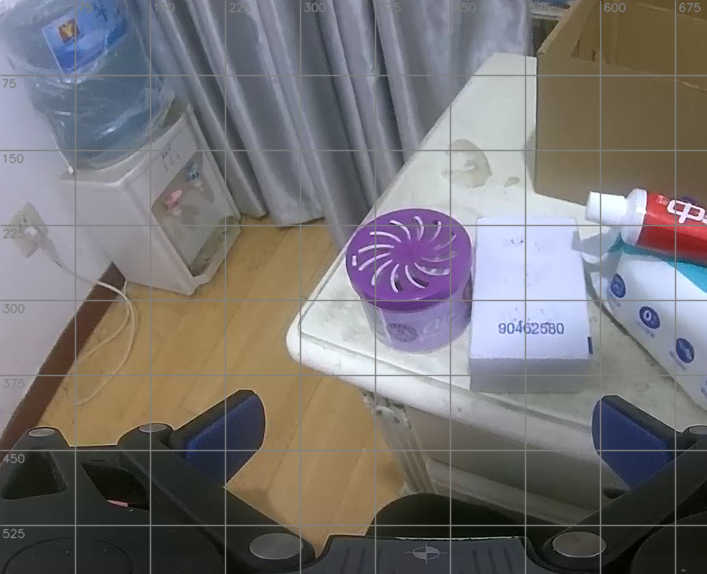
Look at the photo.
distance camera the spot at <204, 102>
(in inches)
Measured from the camera, the spot at <204, 102> is 37.4 inches away.
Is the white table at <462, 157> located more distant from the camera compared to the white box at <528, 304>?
yes
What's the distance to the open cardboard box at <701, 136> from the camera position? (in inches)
The distance from the camera to the open cardboard box at <701, 136> is 9.0 inches.
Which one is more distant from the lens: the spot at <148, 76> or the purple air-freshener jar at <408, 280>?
Of the spot at <148, 76> and the purple air-freshener jar at <408, 280>, the camera is farther from the spot at <148, 76>.
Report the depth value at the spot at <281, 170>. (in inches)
Along the camera's viewing axis, the spot at <281, 170> is 40.9 inches out.
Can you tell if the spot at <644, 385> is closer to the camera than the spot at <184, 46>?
yes
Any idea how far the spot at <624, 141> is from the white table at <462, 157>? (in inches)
The white table at <462, 157> lies at a distance from the spot at <624, 141> of about 5.2 inches.
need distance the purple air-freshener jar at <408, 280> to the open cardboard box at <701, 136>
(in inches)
The actual distance between the purple air-freshener jar at <408, 280> and the open cardboard box at <701, 136> is close to 7.1 inches.
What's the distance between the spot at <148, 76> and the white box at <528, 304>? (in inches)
The vector from the spot at <148, 76> to the white box at <528, 304> has a length of 34.8 inches.
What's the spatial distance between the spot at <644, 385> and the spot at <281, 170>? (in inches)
From the spot at <644, 385> to the spot at <281, 170> it is 35.9 inches.
